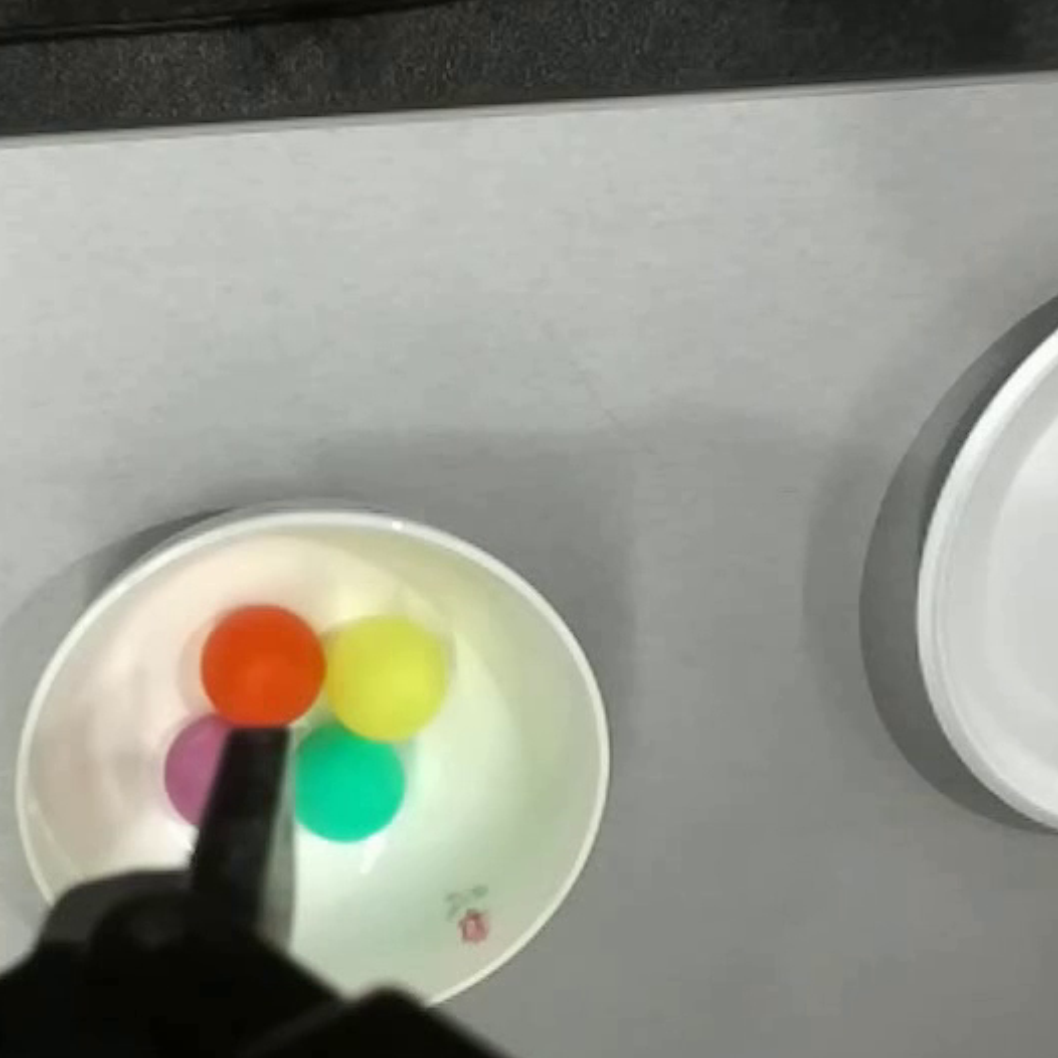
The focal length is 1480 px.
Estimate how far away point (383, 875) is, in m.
0.509
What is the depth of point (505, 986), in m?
0.571
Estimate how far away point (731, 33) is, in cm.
113.1
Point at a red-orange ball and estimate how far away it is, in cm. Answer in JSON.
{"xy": [262, 650], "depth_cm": 45.5}
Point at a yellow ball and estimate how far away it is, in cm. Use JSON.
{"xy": [387, 656], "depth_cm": 46.5}
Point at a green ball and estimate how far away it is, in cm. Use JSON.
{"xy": [342, 761], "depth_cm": 47.5}
